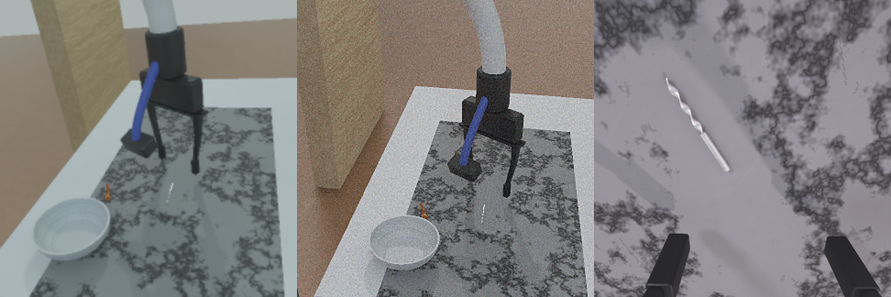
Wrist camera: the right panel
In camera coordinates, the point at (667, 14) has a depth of 85 mm.
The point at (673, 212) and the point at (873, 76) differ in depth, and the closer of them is the point at (873, 76).
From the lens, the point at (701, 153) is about 107 mm away.
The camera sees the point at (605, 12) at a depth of 85 mm.
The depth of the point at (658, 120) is 101 mm.
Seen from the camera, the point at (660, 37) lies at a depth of 88 mm.
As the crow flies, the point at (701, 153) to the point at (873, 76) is 90 mm.
